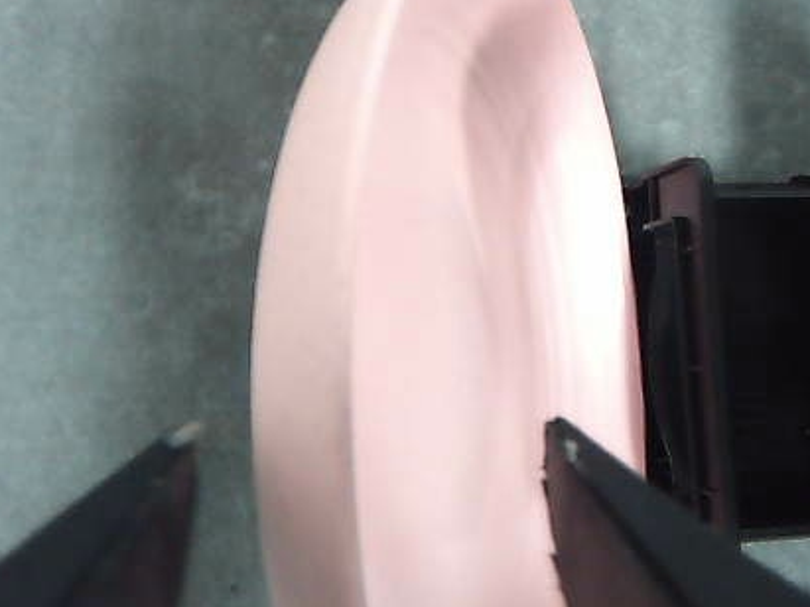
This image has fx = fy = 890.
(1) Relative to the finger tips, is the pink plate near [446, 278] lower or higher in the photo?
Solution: Higher.
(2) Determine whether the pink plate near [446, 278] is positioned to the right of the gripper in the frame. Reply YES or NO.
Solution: YES.
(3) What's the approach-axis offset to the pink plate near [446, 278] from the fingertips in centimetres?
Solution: Approximately 9.8 cm.
